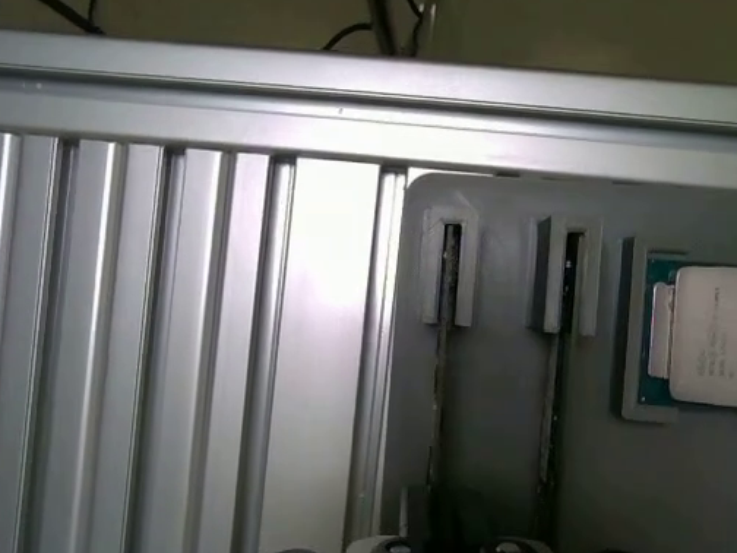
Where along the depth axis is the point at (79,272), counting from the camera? Roughly 208 mm.
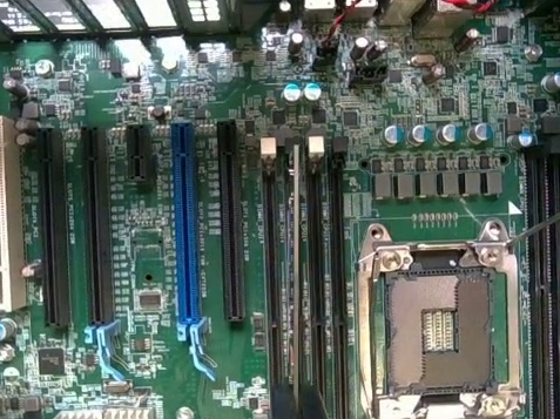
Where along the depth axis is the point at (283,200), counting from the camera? Roughly 217 mm.
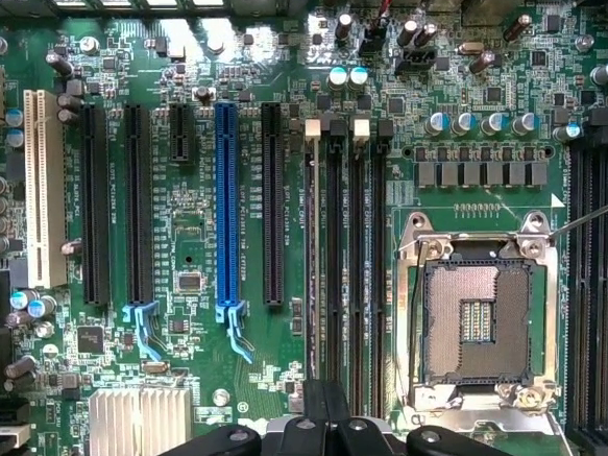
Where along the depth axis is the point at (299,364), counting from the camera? Roughly 194 mm.
